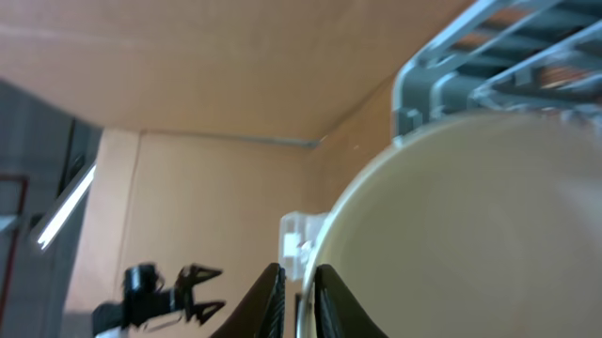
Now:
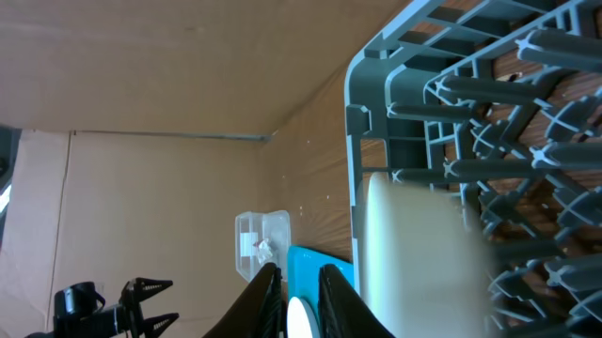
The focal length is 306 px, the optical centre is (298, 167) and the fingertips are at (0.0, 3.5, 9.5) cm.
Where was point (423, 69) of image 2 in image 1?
[473, 75]
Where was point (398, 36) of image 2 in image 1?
[446, 46]
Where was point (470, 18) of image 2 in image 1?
[516, 30]
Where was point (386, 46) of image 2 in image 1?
[435, 55]
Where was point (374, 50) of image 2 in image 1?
[424, 59]
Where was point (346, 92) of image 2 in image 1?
[395, 98]
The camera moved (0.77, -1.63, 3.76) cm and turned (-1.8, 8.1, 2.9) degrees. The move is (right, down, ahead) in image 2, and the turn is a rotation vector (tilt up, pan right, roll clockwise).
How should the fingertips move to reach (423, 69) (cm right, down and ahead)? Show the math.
In image 1: (473, 75)
Lens distortion: small
Corrected for the turn = (473, 75) rotated by (1.8, -8.1, -2.9) degrees = (416, 64)
Parallax in x = 416 − 423 = -7 px, too small to triangulate
Depth by eye ≈ 28.0 cm
Right of the camera ≈ 11.6 cm
Down from the camera ≈ -9.1 cm
From the fingertips = (right, down, depth) − fingertips = (11.6, -9.1, 28.0) − (0.0, 3.5, 9.5) = (11.6, -12.6, 18.5) cm
If I closed now, would that point be between the fingertips? no
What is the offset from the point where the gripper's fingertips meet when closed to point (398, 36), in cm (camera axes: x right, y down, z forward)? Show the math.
In image 1: (446, 46)
Lens distortion: small
Corrected for the turn = (446, 46) rotated by (1.8, -8.1, -2.9) degrees = (391, 36)
Parallax in x = 391 − 398 = -7 px, too small to triangulate
Depth by eye ≈ 23.2 cm
Right of the camera ≈ 7.6 cm
Down from the camera ≈ -10.1 cm
From the fingertips = (right, down, depth) − fingertips = (7.6, -10.1, 23.2) − (0.0, 3.5, 9.5) = (7.6, -13.6, 13.7) cm
If I closed now, would that point be between the fingertips? no
